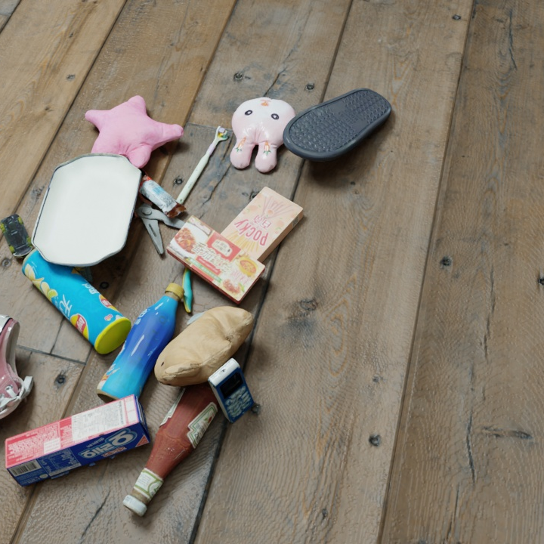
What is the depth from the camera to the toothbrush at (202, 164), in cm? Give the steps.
Edge pixels: (225, 128), (181, 204)
True span across the line of sight ≈ 16.3 cm
Span in the image = √((225 − 181)² + (204 − 128)²) = 88 px
Focal length ≈ 690 px
Distance = focal length × true span / span in the image = 690 × 16.3 / 88 = 127.8 cm
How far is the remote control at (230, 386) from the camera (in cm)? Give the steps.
Edge pixels: (220, 366), (242, 415)
True span across the line of sight ≈ 7.7 cm
Span in the image = √((242 − 220)² + (415 − 366)²) = 54 px
Distance = focal length × true span / span in the image = 690 × 7.7 / 54 = 98.4 cm
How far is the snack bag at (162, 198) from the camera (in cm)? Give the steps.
Edge pixels: (141, 177), (184, 211)
True span across the line of sight ≈ 9.8 cm
Span in the image = √((184 − 141)² + (211 − 177)²) = 55 px
Distance = focal length × true span / span in the image = 690 × 9.8 / 55 = 122.9 cm
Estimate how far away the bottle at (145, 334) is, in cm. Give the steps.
Edge pixels: (178, 284), (111, 400)
True span across the line of sight ≈ 21.1 cm
Span in the image = √((178 − 111)² + (400 − 284)²) = 134 px
Distance = focal length × true span / span in the image = 690 × 21.1 / 134 = 108.6 cm
